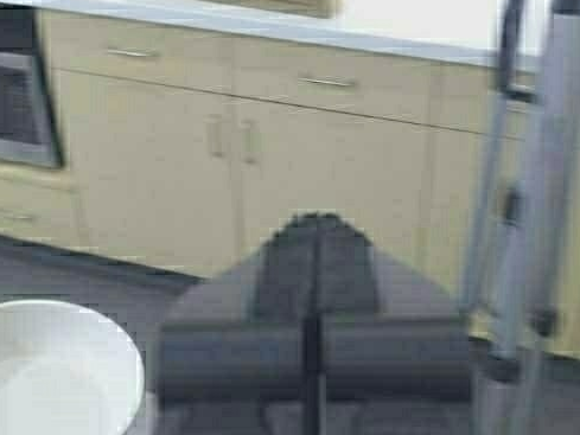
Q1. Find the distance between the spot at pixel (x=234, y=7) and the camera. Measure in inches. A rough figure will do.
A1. 56

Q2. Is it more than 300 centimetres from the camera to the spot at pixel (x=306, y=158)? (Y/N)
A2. N

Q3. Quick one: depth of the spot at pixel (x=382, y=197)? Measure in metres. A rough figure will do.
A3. 1.45

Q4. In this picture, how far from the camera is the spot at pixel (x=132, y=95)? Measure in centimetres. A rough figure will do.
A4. 153

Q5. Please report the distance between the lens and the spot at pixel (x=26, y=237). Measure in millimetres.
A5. 1889

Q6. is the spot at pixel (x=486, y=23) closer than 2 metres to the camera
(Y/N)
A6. Y

